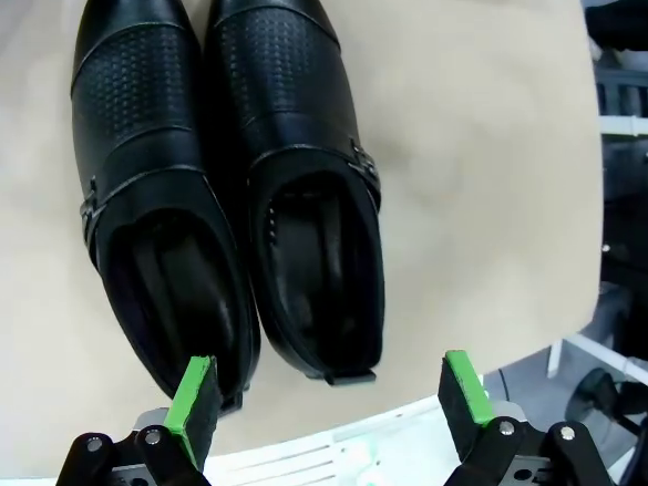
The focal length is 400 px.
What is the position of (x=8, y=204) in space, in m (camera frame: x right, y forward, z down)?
(-0.215, 0.213, -0.028)

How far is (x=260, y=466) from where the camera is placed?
457 mm

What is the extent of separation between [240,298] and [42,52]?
8.59 inches

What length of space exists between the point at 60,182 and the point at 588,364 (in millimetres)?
2220

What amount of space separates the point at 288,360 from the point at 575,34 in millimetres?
408

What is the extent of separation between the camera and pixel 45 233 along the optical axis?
22.5 cm

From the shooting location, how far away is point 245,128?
0.18 meters

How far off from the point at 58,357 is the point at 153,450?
21.5 centimetres

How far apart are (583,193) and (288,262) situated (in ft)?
1.10

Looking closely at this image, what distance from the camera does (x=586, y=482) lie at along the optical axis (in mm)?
67

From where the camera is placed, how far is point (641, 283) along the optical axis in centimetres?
108.2

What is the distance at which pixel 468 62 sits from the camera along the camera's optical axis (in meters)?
0.29

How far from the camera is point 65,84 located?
0.693 ft

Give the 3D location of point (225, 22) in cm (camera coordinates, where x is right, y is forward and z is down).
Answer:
(-5.5, 19.5, -12.2)

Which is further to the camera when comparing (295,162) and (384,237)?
(384,237)

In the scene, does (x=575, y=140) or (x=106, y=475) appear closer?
(x=106, y=475)

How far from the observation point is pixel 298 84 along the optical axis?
0.627ft

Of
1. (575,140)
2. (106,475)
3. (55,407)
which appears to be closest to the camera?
(106,475)

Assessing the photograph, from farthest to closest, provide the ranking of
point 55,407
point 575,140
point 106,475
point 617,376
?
1. point 617,376
2. point 575,140
3. point 55,407
4. point 106,475

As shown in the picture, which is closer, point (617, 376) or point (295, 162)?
point (295, 162)

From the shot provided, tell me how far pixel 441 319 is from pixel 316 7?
0.26 metres

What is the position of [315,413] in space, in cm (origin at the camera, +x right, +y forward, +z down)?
(-0.8, 30.4, 13.7)

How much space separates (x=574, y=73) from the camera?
1.061ft
